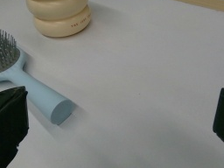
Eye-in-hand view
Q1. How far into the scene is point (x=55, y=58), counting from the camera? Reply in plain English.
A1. From the lens, point (x=55, y=58) is about 28.3 cm away.

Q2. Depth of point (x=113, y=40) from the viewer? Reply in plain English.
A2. In this image, the depth of point (x=113, y=40) is roughly 30.3 cm.

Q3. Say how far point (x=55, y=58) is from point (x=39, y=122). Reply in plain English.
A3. Between point (x=55, y=58) and point (x=39, y=122), the distance is 10.9 cm.

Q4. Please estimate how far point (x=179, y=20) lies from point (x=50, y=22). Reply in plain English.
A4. From point (x=179, y=20) to point (x=50, y=22) it is 21.8 cm.

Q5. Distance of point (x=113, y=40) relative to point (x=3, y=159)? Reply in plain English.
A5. Measured in 3D, the distance from point (x=3, y=159) to point (x=113, y=40) is 25.7 cm.

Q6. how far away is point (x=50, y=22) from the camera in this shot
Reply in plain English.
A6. Point (x=50, y=22) appears at a camera distance of 29.6 cm.

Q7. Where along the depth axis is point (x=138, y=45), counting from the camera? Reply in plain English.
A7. The distance from the camera to point (x=138, y=45) is 28.9 cm.

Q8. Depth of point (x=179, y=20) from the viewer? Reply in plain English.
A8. Point (x=179, y=20) appears at a camera distance of 33.0 cm.

